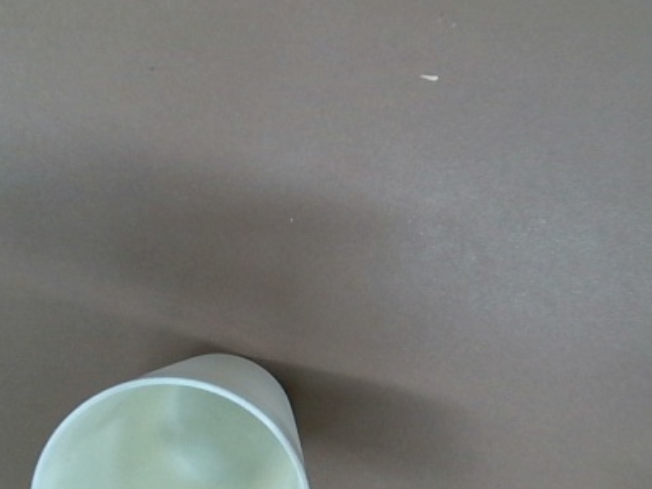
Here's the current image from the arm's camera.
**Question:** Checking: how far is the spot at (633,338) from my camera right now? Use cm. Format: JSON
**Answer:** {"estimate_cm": 23.5}

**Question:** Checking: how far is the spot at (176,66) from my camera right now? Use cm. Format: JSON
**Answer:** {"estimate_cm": 24.1}

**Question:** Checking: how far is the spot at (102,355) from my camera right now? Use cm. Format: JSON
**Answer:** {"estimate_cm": 24.4}

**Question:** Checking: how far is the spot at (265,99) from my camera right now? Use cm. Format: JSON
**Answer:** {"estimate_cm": 24.0}

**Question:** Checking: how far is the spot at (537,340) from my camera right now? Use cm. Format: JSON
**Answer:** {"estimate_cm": 23.6}

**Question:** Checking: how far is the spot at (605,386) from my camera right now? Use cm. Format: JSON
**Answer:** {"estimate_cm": 23.5}

